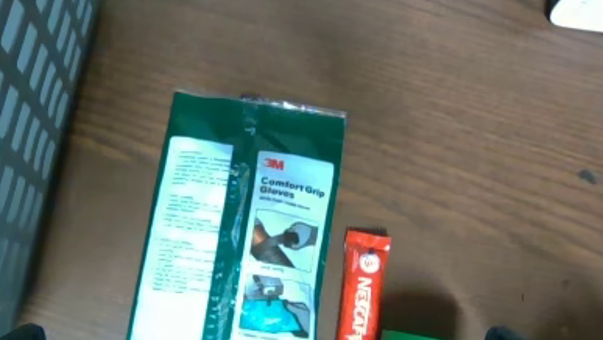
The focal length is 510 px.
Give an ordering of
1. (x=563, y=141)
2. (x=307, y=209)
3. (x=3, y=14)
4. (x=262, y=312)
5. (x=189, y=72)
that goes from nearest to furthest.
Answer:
(x=3, y=14) < (x=262, y=312) < (x=307, y=209) < (x=189, y=72) < (x=563, y=141)

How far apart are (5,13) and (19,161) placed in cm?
8.6

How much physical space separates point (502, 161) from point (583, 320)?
0.442ft

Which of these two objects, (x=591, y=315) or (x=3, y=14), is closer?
(x=3, y=14)

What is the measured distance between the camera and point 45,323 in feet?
1.129

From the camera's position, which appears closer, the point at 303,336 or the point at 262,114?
the point at 303,336

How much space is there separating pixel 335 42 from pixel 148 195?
20.1 centimetres

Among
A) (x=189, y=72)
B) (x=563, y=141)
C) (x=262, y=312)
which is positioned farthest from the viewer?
(x=563, y=141)

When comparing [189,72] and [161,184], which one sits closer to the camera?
[161,184]

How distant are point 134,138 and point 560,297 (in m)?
0.352

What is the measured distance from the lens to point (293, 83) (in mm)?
420

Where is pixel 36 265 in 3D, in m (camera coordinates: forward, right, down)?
(0.353, -0.194, 0.070)

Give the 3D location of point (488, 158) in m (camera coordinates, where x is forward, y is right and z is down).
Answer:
(0.427, 0.151, -0.009)

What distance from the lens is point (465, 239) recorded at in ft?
1.330

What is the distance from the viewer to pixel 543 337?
1.291 ft

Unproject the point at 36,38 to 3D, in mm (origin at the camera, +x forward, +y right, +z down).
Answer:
(262, -143, -71)

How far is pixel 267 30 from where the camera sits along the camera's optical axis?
0.429 metres

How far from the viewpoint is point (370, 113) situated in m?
0.422

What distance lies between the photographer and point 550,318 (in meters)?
0.398

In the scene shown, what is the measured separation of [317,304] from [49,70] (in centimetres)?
24.0

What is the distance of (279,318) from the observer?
1.165ft

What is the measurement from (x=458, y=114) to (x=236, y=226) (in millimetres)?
209

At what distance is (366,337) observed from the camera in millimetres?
365
